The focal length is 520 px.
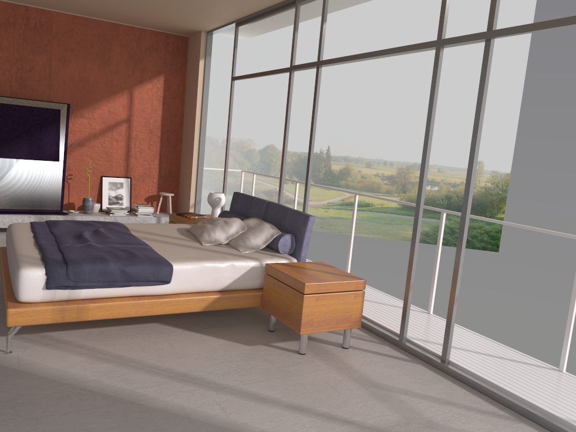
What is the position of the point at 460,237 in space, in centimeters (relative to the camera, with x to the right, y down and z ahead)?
(124, 15, 375)

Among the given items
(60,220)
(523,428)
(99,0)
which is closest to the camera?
(523,428)

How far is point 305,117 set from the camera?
2466cm

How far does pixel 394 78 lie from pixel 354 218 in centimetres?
1926

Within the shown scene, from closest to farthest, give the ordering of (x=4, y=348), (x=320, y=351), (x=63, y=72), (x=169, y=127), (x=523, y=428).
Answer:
(x=523, y=428) → (x=4, y=348) → (x=320, y=351) → (x=63, y=72) → (x=169, y=127)

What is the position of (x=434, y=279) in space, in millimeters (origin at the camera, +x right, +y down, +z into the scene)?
(1389, 598, 4938)

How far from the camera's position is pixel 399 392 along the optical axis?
343 centimetres

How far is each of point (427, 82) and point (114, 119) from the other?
18.5m

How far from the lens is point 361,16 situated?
23.7 metres

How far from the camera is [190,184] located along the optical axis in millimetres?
8278

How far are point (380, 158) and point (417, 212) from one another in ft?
67.8

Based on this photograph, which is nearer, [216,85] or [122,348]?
[122,348]

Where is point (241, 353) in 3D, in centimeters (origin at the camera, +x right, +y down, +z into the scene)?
(-34, 101, 381)

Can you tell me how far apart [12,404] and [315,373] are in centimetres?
187

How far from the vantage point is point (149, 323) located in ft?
13.9

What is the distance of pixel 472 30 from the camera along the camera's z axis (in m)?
23.0

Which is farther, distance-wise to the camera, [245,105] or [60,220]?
[245,105]

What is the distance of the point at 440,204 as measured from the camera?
79.0 ft

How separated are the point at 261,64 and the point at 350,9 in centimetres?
476

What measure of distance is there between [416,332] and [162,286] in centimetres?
214

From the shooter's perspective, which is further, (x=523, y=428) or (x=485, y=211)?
(x=485, y=211)

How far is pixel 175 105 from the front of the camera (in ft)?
27.9

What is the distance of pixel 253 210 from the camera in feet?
18.2
